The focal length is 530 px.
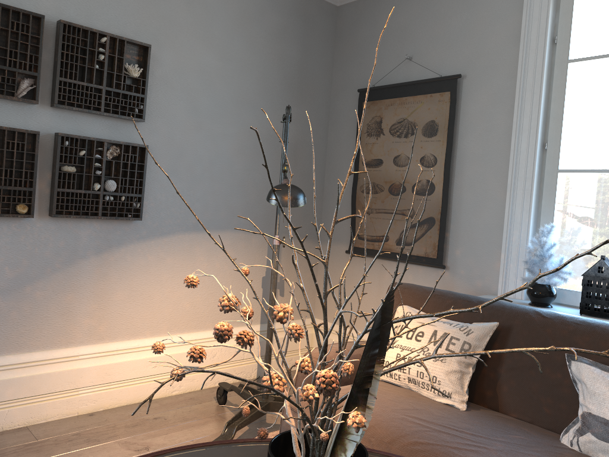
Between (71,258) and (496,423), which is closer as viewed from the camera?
(496,423)

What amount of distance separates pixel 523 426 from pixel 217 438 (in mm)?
1261

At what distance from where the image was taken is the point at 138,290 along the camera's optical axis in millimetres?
2982

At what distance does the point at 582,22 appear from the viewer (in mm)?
2647

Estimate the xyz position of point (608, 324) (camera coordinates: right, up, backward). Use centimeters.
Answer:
(115, -37, -199)

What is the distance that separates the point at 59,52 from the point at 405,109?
1983 mm

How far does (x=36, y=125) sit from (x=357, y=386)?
2.33 meters

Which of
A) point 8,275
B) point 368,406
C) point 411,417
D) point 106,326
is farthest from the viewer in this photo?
point 106,326

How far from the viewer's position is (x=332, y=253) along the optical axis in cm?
382

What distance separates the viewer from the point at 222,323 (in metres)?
0.86

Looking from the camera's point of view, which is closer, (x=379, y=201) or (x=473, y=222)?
(x=473, y=222)

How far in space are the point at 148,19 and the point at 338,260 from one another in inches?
77.7

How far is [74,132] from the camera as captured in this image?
106 inches

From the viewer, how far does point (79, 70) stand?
266 centimetres

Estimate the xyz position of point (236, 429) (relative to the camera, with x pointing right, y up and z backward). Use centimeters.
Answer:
(-30, -92, -236)

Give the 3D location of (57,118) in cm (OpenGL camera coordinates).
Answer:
(-123, 53, -262)

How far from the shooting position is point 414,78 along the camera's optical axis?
3.33 m

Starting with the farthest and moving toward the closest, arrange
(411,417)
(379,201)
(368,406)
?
(379,201)
(411,417)
(368,406)

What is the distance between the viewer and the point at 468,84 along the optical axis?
305 cm

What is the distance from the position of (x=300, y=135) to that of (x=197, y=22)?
3.37 feet

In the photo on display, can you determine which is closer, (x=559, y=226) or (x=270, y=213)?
(x=559, y=226)

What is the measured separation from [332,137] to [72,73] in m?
1.85

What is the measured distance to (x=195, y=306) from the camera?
324cm
